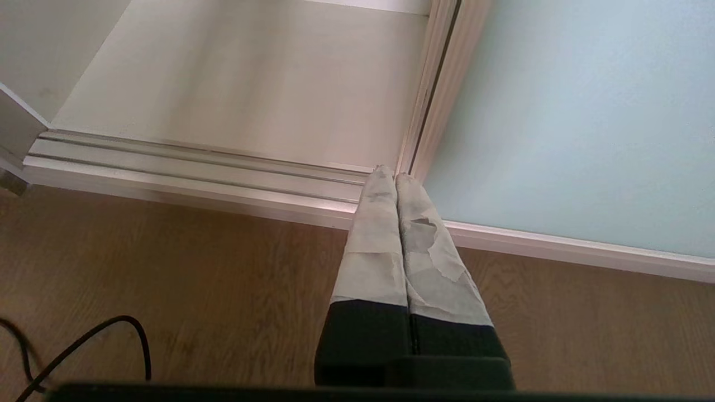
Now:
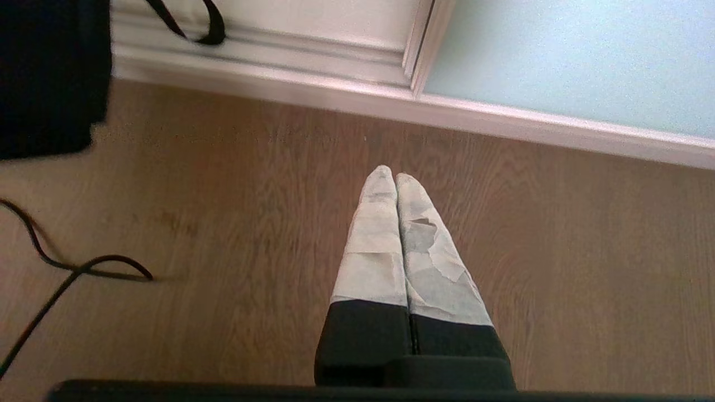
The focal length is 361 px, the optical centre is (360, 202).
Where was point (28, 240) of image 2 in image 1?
[19, 363]
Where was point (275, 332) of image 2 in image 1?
out of view
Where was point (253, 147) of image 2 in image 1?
[253, 263]
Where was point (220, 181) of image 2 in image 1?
[220, 297]
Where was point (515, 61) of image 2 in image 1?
[491, 194]
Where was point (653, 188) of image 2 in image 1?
[638, 298]
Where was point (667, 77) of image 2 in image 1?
[626, 208]
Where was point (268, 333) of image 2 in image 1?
out of view
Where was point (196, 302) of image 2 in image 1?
out of view
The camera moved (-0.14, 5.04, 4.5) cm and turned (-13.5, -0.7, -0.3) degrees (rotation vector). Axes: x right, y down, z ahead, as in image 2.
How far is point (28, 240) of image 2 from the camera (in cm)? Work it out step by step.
In image 1: (19, 363)
Lens distortion: small
Corrected for the turn = (19, 363) rotated by (13.5, 0.7, 0.3) degrees = (50, 266)
Parallax in y = 266 - 240 = 26 px
Pixels from centre = 266 - 202 = 64 px
Depth = (focal length * move down - pixels from centre * move ahead) / parallax = (361 * 5.04 - 64 * 4.5) / 26 = (1819.44 - 288) / 26 = 1531.44 / 26 = 58.9 cm
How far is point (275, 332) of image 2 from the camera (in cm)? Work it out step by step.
In image 1: out of view, so can't triangulate
Estimated depth ≈ 57.0 cm
